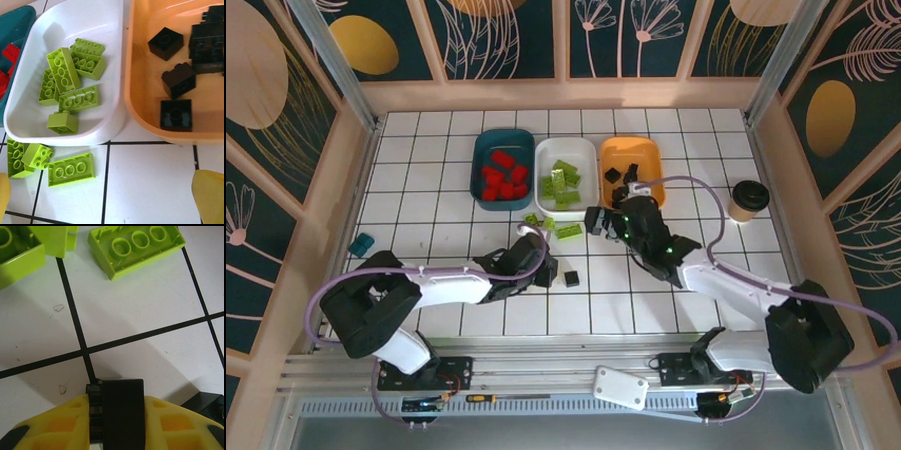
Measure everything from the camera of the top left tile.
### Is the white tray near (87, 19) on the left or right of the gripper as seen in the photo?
left

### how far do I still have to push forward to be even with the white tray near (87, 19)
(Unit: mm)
297

